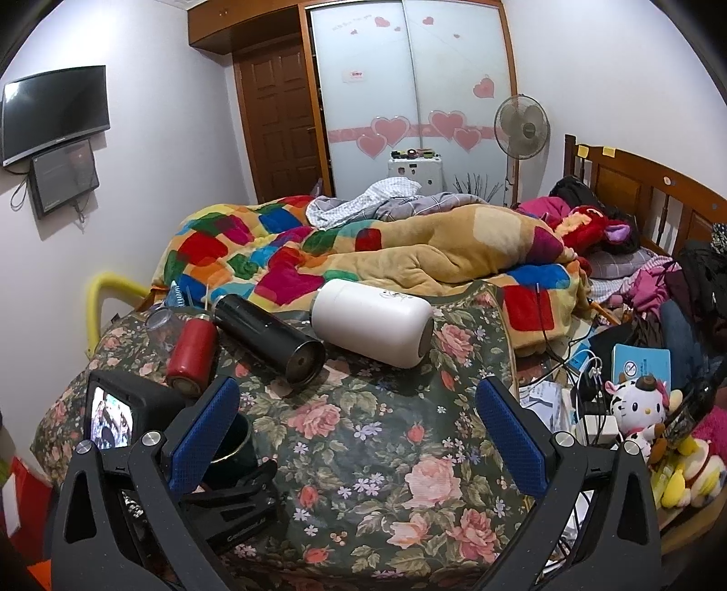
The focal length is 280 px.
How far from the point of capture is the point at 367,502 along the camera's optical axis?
206 mm

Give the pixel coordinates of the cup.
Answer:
[229,443]

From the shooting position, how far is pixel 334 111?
5.674 ft

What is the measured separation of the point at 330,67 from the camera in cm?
152.2

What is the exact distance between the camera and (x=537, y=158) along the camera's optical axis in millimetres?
1459

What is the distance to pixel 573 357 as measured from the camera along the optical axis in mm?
497

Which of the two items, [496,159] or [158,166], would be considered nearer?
[158,166]

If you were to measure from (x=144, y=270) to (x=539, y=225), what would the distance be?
1.89 metres

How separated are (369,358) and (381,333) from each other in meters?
0.07

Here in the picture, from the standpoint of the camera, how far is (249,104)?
216.7 centimetres

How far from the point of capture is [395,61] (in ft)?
4.77

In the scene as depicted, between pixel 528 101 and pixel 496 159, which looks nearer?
pixel 528 101

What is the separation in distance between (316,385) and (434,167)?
1674 millimetres

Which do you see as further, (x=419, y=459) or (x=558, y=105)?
(x=558, y=105)

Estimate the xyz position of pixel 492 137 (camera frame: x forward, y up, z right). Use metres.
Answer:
(1.673, 1.226, 1.038)

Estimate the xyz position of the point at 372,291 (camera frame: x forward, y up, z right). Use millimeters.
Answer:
(321, 11, 21)

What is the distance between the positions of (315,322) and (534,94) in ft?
6.88

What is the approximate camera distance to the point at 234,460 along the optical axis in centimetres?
17.4
